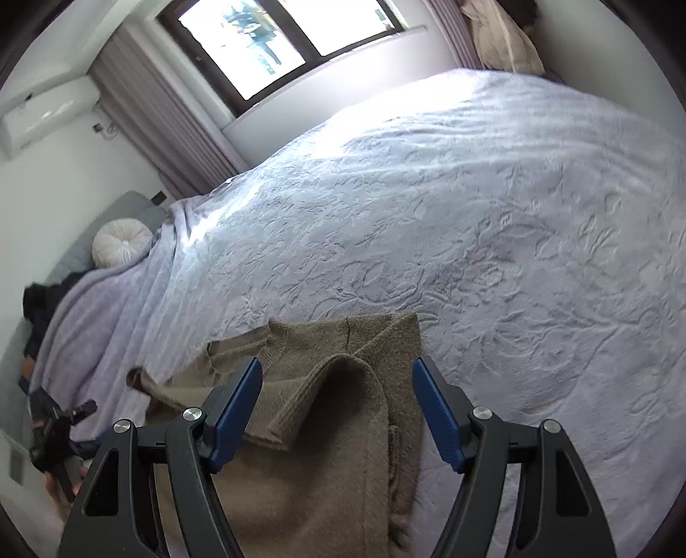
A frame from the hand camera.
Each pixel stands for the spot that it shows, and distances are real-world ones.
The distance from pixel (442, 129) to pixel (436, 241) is 320 millimeters.
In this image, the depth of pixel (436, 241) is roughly 258 millimeters.
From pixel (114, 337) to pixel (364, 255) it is 796 millimeters.
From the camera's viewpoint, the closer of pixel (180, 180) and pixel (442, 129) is pixel (442, 129).
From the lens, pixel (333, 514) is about 125 millimeters away.
